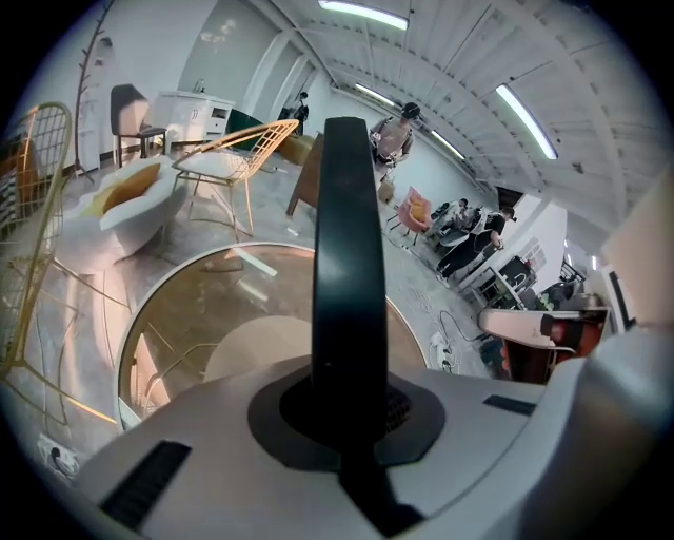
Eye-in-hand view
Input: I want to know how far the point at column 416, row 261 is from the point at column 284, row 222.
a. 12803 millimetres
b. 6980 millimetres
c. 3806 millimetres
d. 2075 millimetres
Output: d. 2075 millimetres
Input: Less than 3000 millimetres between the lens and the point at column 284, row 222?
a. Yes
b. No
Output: a. Yes
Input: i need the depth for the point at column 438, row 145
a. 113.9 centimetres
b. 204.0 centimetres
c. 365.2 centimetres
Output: c. 365.2 centimetres
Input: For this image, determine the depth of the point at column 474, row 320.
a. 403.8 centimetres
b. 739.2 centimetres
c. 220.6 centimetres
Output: c. 220.6 centimetres
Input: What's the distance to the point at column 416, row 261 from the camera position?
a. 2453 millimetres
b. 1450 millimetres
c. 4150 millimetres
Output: a. 2453 millimetres
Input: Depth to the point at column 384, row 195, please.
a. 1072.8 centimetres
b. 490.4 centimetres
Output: b. 490.4 centimetres
